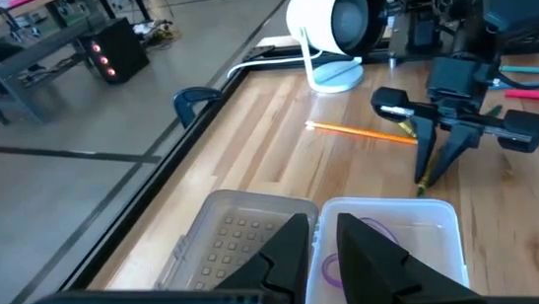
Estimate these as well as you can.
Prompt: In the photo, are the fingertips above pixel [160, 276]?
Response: Yes.

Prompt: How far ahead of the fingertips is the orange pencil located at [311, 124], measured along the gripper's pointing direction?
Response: Roughly 17 inches ahead of the tips.

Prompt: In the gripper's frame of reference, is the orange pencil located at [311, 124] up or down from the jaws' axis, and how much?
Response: Shift 2 inches down.

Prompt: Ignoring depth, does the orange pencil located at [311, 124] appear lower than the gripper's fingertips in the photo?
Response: No.

